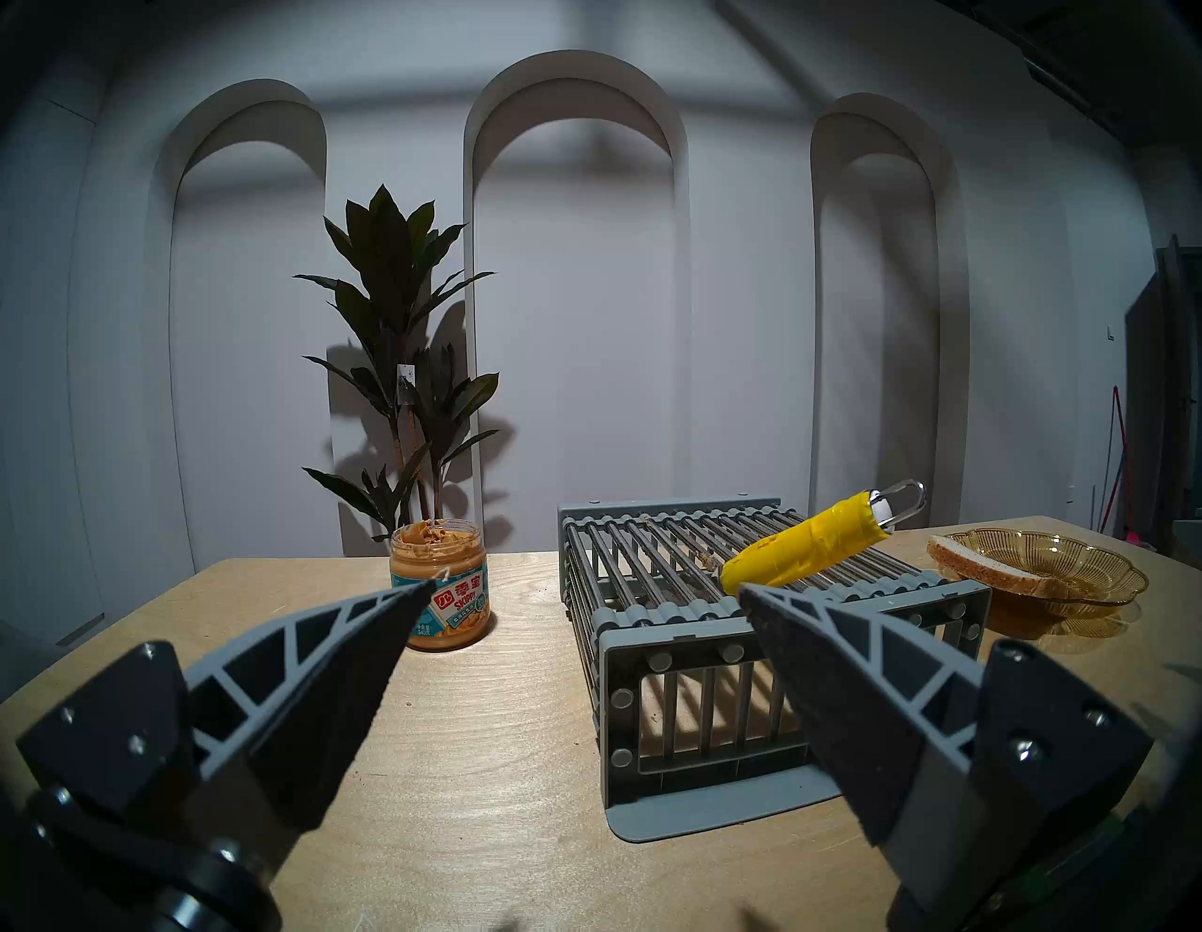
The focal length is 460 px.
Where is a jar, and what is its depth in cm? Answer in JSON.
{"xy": [435, 548], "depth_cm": 33.4}
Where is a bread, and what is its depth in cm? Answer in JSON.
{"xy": [945, 551], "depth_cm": 36.1}
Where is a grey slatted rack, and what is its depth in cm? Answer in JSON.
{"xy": [690, 762], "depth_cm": 20.7}
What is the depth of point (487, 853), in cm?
17.5
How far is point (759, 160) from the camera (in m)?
1.57
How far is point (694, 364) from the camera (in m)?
1.65
